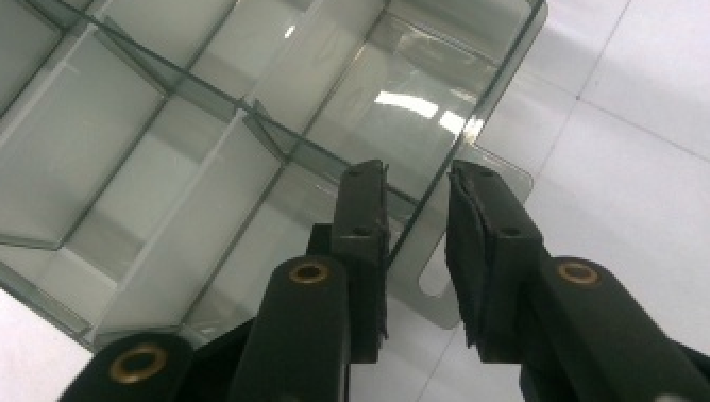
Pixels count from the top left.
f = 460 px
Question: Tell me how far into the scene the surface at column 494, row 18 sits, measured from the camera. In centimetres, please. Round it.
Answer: about 15 centimetres

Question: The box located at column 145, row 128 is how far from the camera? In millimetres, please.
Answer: about 158 millimetres

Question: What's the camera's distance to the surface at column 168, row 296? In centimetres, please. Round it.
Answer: about 13 centimetres

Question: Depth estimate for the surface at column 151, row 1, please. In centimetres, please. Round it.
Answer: about 13 centimetres

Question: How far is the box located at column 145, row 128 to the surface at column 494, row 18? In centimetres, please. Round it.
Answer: about 12 centimetres

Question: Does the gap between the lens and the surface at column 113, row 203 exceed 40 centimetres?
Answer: no

